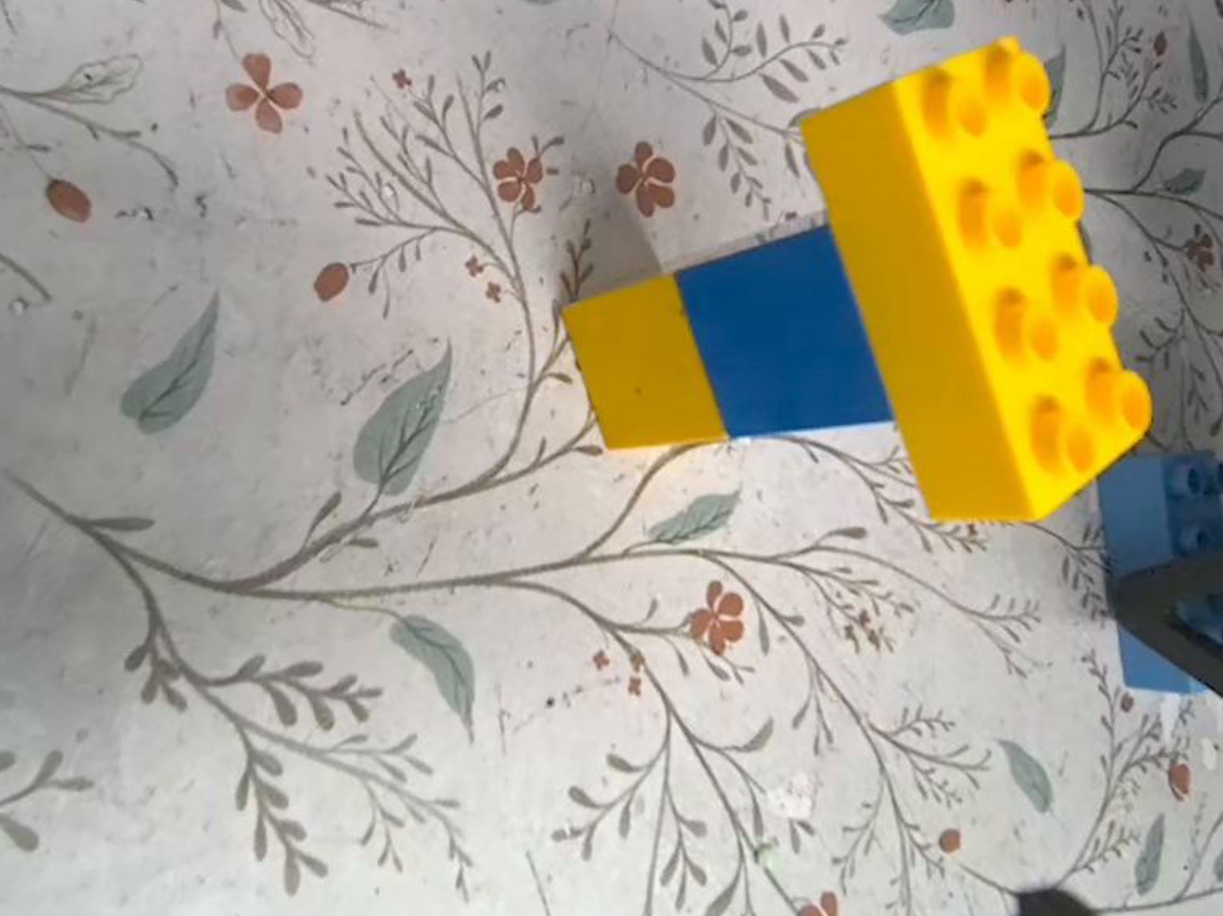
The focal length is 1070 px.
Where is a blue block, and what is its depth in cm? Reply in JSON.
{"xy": [772, 312], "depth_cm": 18.3}
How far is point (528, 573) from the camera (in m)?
0.222
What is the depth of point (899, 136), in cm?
15.1
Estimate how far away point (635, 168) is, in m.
0.251
